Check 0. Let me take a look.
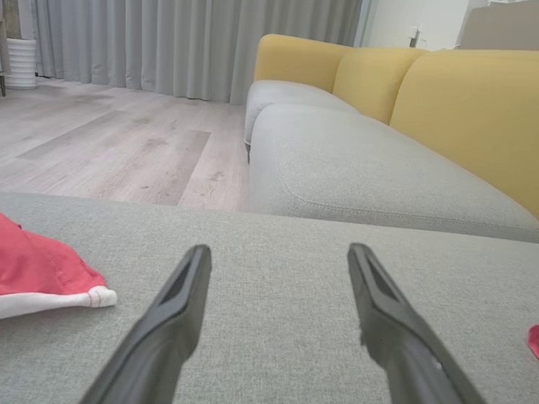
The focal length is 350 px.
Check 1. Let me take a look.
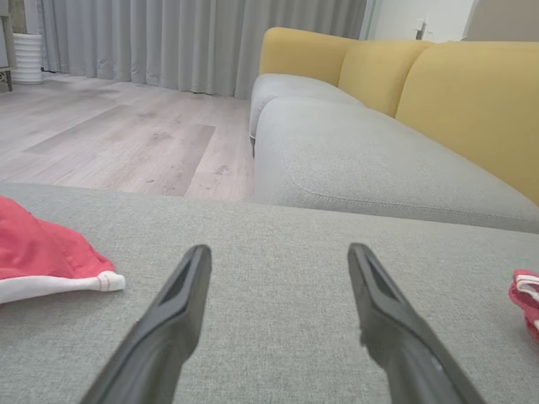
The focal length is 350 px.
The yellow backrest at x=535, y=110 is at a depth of 82 centimetres.
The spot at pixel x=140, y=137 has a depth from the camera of 189 centimetres.
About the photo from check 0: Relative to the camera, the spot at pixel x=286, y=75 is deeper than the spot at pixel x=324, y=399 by 254 centimetres.
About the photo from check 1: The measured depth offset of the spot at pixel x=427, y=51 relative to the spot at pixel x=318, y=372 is 129 centimetres.
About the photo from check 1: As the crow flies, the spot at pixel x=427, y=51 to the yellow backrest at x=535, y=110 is 79 centimetres.
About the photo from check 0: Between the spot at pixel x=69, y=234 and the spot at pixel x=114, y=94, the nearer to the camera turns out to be the spot at pixel x=69, y=234.
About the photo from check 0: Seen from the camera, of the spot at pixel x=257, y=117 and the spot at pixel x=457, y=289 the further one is the spot at pixel x=257, y=117.
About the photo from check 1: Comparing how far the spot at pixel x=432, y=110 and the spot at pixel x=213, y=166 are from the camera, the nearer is the spot at pixel x=432, y=110.
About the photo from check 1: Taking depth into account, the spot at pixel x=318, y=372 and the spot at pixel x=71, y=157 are 158 centimetres apart.
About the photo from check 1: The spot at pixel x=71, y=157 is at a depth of 149 centimetres.
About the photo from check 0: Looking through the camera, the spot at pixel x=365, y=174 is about 69 centimetres away.
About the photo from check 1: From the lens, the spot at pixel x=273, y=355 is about 21 centimetres away.
